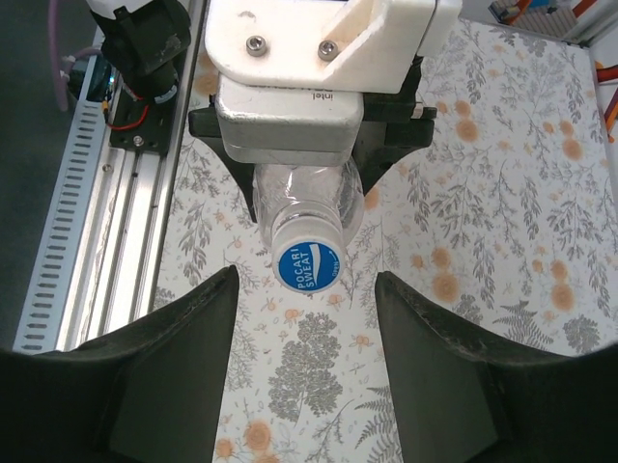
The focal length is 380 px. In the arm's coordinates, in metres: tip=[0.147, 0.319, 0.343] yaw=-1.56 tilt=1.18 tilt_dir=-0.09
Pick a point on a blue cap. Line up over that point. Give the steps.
Blue cap: pixel (309, 260)
Where the gripper would land: (303, 280)
Error right in the picture ≈ 0.001 m
Error up in the picture ≈ 0.007 m
Picture right, in the arm's axes = (cos(yaw), sin(yaw)) = (cos(-1.56), sin(-1.56)) = (0.011, -1.000)
Picture up, in the arm's axes = (-sin(yaw), cos(yaw)) = (1.000, 0.011)
Move = error right × picture right + error up × picture up = 0.001 × (0.011, -1.000) + 0.007 × (1.000, 0.011) = (0.007, -0.001) m
Target = tip + move = (0.147, 0.319) + (0.007, -0.001) = (0.154, 0.318) m
Distance to move = √(0.007² + (-0.001)²) = 0.007 m
Lined up before moving (within 0.02 m)? 0.007 < 0.02, so yes
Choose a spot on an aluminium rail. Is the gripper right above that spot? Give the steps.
Aluminium rail: pixel (106, 193)
Where the gripper would land: (303, 280)
Error right in the picture ≈ -0.178 m
Error up in the picture ≈ 0.152 m
Picture right, in the arm's axes = (cos(yaw), sin(yaw)) = (cos(-1.56), sin(-1.56)) = (0.011, -1.000)
Picture up, in the arm's axes = (-sin(yaw), cos(yaw)) = (1.000, 0.011)
Move = error right × picture right + error up × picture up = -0.178 × (0.011, -1.000) + 0.152 × (1.000, 0.011) = (0.150, 0.180) m
Target = tip + move = (0.147, 0.319) + (0.150, 0.180) = (0.297, 0.499) m
Distance to move = √(0.150² + 0.180²) = 0.234 m
Lined up (within 0.02 m)? 0.234 ≥ 0.02, so no
